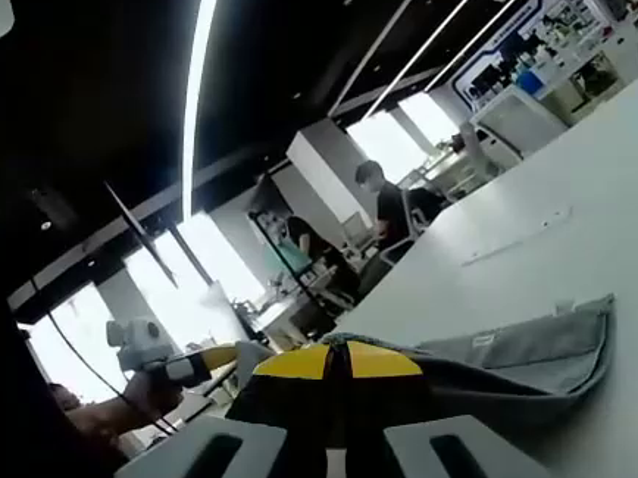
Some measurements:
So how far away from us is point <531, 137> in this picture? Reply in plain English.
Point <531, 137> sits about 3.6ft away.
So how far away from us is the towel located at <534, 350> in this picture? Reply in plain English.
The towel located at <534, 350> sits about 0.9ft away.
So how far away from us is point <365, 355> in this picture? Reply in plain English.
Point <365, 355> sits about 0.3ft away.
So how far away from us is point <328, 163> in this picture? Reply in plain English.
Point <328, 163> sits about 15.6ft away.
So how far away from us is point <85, 350> in this picture? Reply in plain English.
Point <85, 350> sits about 10.9ft away.
So how far away from us is point <118, 302> in this picture? Reply in plain English.
Point <118, 302> sits about 12.5ft away.
